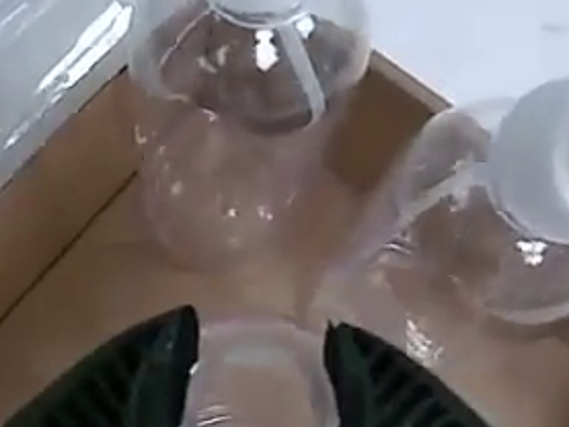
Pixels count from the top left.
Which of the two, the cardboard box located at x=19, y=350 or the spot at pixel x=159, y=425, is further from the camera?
the cardboard box located at x=19, y=350
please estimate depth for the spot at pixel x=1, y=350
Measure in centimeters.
about 23.0 cm
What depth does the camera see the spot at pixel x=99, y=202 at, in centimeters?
about 24.0 cm
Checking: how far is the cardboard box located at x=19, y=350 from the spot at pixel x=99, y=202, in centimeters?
about 4.2 cm
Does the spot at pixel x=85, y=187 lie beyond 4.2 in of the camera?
yes
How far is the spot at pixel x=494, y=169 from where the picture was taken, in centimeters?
about 13.7 cm
